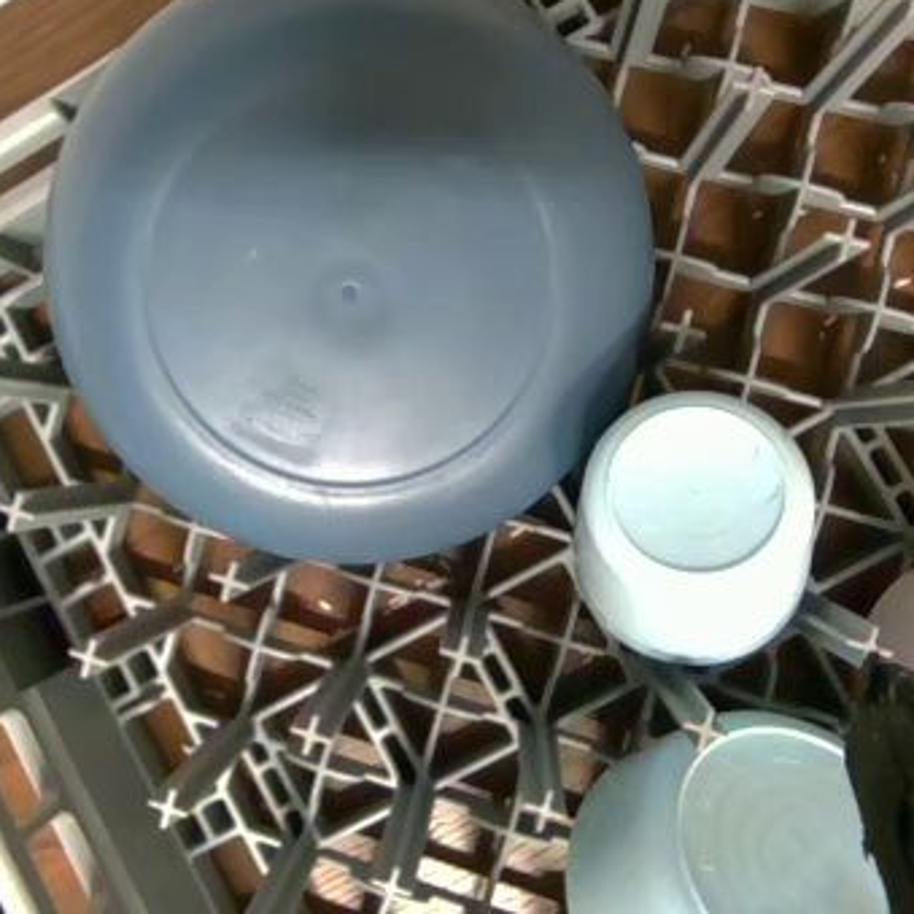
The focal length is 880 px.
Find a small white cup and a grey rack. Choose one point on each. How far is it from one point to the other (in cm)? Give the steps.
Small white cup: at (696, 492), depth ≈ 22.4 cm
Grey rack: at (303, 726), depth ≈ 31.6 cm
Difference across the image ≈ 14.4 cm
Depth difference = 31.6 - 22.4 = 9.2 cm
Distance = √(difference across the image² + depth difference²) = √(14.4² + 9.2²) = 17.1 cm
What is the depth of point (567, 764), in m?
0.341
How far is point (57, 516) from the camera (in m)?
0.298
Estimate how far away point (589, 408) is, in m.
0.269
